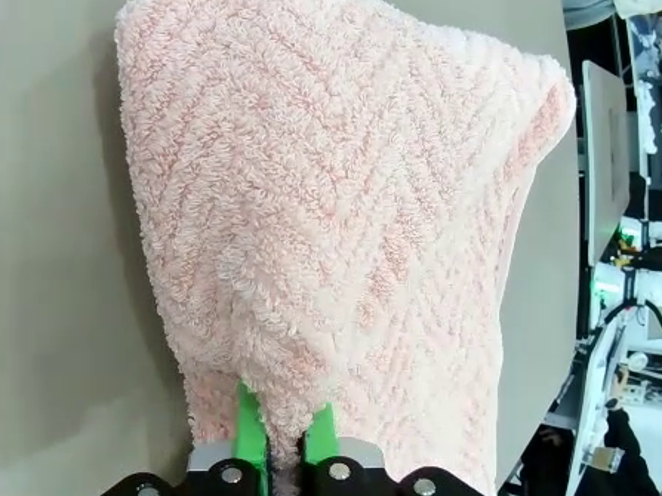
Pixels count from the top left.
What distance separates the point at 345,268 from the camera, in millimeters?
136 millimeters.
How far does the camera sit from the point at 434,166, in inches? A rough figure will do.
6 inches.
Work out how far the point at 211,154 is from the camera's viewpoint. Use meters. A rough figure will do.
0.12 meters.
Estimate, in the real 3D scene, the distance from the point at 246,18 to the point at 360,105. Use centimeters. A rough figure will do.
4 centimeters.
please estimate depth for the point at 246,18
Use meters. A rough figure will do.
0.12 meters.
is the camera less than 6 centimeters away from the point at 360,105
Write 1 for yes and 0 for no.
0
